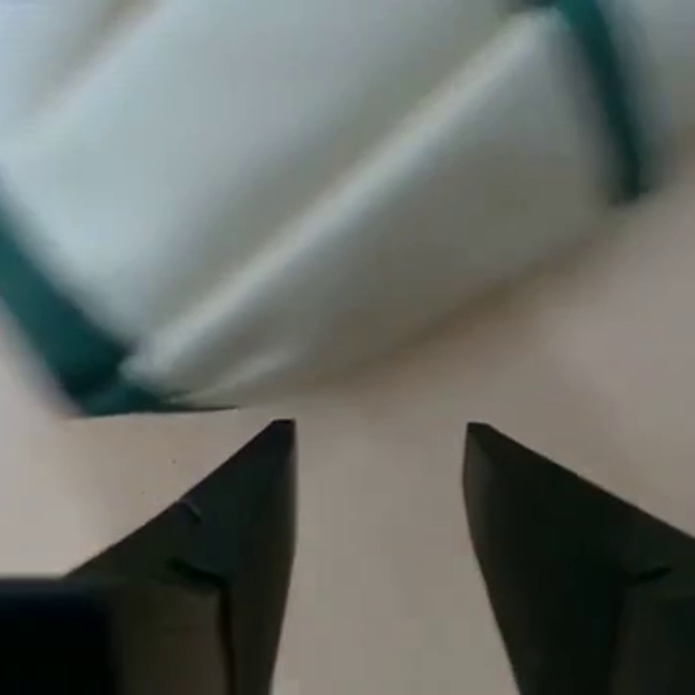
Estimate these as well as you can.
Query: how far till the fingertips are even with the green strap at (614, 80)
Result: 0.3 in
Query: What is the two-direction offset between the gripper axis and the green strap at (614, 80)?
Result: 1.3 in to the right, then 2.4 in up
